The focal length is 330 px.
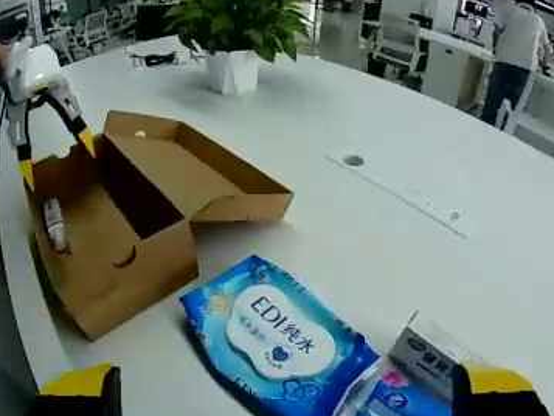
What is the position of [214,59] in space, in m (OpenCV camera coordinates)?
(-0.163, -0.390, 0.788)

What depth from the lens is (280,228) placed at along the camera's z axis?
448mm

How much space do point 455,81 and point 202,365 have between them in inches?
127.10

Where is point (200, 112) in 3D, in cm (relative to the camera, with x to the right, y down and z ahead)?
(-18.5, -23.4, 76.3)

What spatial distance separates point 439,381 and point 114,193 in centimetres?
52.8

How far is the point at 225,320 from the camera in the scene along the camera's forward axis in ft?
0.981

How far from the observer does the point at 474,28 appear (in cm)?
412.3

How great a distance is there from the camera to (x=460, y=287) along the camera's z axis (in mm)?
371

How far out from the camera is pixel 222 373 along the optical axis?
0.866 ft

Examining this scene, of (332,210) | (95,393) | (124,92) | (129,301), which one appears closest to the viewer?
(95,393)

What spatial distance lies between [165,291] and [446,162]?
58.8cm

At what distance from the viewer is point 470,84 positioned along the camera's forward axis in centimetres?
272.6

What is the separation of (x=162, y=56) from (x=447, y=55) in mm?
2624

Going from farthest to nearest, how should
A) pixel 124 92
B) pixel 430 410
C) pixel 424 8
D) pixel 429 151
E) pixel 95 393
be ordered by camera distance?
1. pixel 424 8
2. pixel 124 92
3. pixel 429 151
4. pixel 430 410
5. pixel 95 393

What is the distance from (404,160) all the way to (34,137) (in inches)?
36.32

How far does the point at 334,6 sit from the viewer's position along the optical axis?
543.3 cm

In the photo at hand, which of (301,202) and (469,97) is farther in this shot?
(469,97)

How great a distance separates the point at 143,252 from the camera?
0.974 ft

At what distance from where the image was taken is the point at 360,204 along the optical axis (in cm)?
49.9

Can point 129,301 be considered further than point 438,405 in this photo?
Yes

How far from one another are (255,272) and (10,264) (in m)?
0.384

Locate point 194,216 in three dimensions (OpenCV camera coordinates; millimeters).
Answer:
(-82, 8, 320)

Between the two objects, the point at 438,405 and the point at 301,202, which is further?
the point at 301,202
